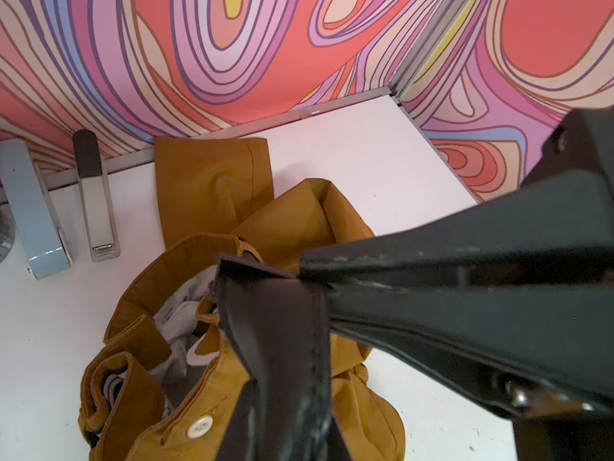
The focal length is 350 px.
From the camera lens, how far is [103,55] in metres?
0.377

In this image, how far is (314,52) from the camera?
1.923ft

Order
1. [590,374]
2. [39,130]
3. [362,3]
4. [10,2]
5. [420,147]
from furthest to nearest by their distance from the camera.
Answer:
[420,147] → [362,3] → [39,130] → [10,2] → [590,374]

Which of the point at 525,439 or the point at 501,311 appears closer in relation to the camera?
the point at 501,311

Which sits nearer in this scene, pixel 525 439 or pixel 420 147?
pixel 525 439

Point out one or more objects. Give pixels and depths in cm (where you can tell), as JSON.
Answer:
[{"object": "black belt", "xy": [274, 323]}, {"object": "pale button", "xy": [200, 426], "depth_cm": 22.0}]

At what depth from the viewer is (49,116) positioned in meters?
0.391

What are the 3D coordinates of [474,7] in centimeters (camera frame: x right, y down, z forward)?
(30.8, -39.0, 65.9)

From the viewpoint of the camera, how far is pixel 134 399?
24.9 centimetres

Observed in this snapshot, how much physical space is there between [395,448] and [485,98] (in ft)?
1.969

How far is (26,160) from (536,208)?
18.53 inches

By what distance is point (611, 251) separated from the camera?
93 mm

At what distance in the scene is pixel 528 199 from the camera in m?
0.100

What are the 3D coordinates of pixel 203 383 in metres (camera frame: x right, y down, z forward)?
(-0.063, 0.085, 0.213)

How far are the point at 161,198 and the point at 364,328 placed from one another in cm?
43.4

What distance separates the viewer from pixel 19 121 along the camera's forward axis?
1.223 feet

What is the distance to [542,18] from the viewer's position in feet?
1.932

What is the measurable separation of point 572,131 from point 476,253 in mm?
50
